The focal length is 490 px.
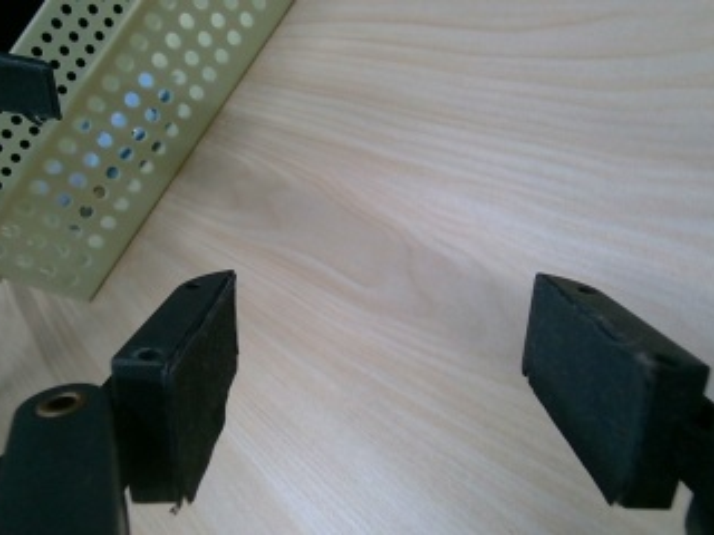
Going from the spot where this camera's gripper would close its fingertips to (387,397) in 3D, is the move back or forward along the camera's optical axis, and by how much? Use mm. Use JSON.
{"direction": "forward", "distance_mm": 74}

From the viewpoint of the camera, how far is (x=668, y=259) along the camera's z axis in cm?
15.5

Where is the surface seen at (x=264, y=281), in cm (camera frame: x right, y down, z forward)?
(-4.8, 0.7, 24.7)

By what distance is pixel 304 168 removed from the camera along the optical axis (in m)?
0.266

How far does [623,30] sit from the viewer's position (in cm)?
19.5

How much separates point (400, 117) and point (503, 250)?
95 mm

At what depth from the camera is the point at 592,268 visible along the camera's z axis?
6.54 inches

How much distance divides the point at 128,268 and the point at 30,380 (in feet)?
0.376

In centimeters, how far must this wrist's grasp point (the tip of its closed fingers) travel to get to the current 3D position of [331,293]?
11.0

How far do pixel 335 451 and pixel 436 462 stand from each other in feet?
0.137

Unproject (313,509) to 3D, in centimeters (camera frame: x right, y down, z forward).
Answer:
(-1.7, 9.3, 18.4)

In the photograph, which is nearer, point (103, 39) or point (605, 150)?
point (605, 150)

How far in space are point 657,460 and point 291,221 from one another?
21.0 centimetres

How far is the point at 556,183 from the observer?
0.185 m

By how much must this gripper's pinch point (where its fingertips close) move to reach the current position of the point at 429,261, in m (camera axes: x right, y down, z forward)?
(0.026, -0.009, 0.088)

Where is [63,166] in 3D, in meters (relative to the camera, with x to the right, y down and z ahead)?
(-0.175, -0.061, 0.280)

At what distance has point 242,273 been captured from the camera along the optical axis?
25.9 cm

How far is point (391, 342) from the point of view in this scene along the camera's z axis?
7.68 inches

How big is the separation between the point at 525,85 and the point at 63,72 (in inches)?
16.11

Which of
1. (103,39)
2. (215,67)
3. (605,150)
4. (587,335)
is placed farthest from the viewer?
(103,39)

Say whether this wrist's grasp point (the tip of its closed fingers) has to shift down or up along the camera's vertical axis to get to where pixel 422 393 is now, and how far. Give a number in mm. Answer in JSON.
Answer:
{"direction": "down", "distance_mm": 40}

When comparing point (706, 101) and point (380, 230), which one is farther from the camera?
point (380, 230)

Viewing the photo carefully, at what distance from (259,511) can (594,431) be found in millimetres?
162

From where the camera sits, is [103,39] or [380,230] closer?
[380,230]

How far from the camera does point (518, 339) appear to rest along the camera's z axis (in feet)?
0.555

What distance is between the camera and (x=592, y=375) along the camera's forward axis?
0.074m

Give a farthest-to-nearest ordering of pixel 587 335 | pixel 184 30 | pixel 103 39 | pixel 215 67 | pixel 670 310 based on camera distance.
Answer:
1. pixel 103 39
2. pixel 215 67
3. pixel 184 30
4. pixel 670 310
5. pixel 587 335
